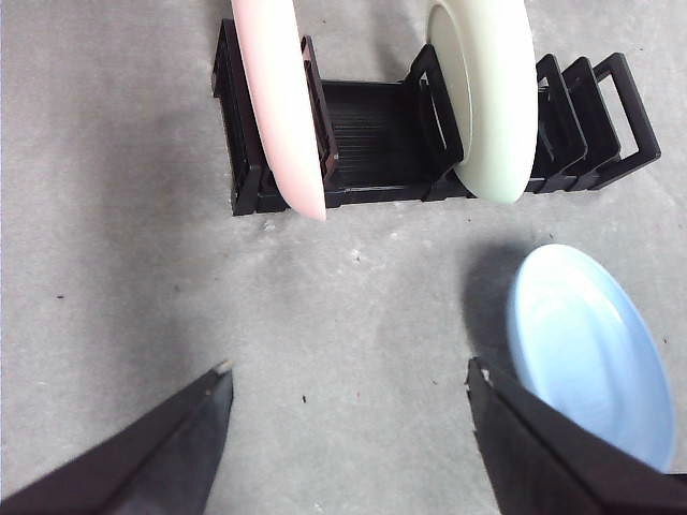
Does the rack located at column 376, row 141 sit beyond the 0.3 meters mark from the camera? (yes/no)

Yes

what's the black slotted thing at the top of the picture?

a dish rack

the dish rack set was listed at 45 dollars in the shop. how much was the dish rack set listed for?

It was listed at 45 dollars.

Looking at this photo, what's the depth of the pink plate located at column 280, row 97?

That's 0.244 meters.

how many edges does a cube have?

twelve edges

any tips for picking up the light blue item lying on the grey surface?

Grip it gently by the rim and keep it steady as you lift.

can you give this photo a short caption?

A robot's gripper reaches over a grey surface with pastel plates and a black dish rack.

